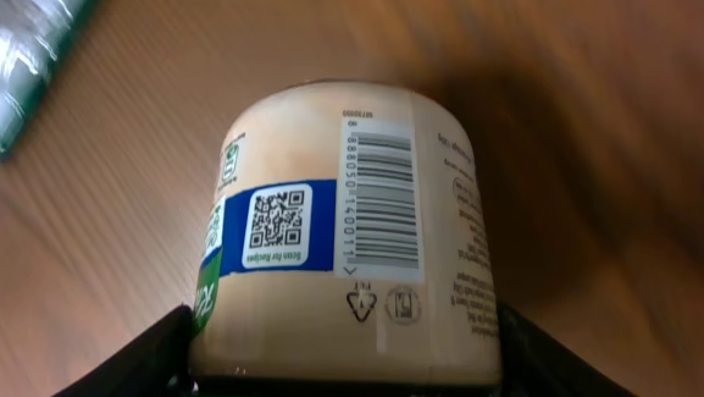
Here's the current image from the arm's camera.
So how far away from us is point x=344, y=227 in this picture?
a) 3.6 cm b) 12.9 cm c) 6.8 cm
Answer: c
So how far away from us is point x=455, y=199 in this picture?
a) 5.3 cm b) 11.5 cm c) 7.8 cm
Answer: c
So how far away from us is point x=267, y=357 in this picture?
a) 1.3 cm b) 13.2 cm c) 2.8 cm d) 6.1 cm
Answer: d
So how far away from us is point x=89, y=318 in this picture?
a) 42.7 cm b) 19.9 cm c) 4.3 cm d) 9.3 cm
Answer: b
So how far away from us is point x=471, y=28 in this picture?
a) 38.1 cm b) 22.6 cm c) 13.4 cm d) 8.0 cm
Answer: c
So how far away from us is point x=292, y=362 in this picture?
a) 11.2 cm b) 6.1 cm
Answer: b
